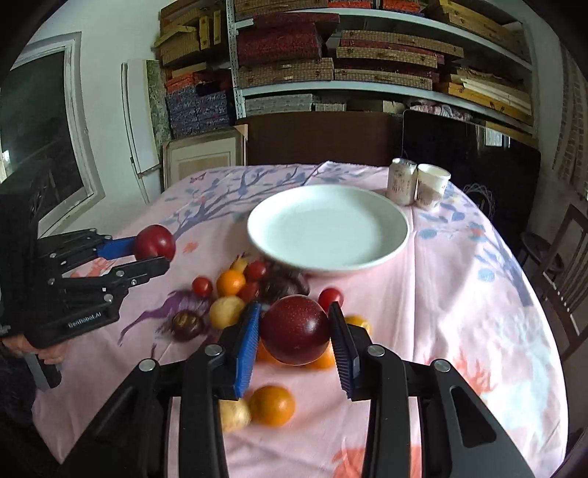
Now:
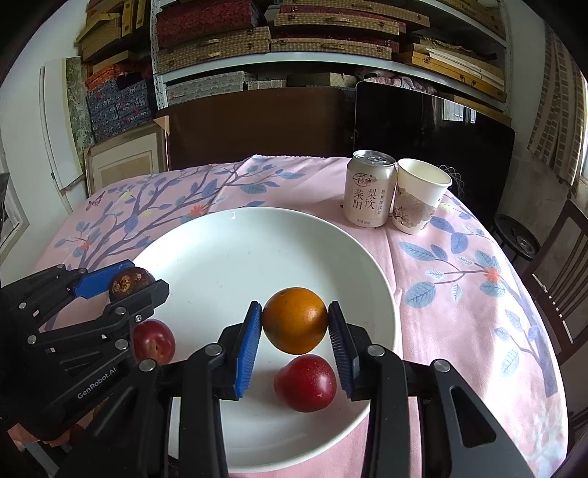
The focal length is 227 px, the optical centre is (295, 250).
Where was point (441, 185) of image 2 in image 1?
[443, 177]
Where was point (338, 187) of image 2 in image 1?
[384, 184]
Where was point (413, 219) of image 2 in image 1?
[427, 199]
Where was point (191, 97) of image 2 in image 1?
[267, 111]
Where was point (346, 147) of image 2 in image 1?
hidden
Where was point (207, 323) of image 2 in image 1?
[310, 231]
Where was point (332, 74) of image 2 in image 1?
[384, 102]
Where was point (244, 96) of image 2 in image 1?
[312, 115]
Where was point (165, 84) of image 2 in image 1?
[244, 97]
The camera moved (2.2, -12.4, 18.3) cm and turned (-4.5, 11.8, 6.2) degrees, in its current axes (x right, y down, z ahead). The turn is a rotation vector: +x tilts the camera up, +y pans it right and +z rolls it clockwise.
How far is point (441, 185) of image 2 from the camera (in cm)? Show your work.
Match in image 1: (443, 177)
Lens distortion: too large to triangulate
Depth by eye ~ 21.2 cm
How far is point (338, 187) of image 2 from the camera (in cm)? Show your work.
Match in image 1: (384, 184)
Lens distortion: too large to triangulate
Depth by eye ~ 36.8 cm
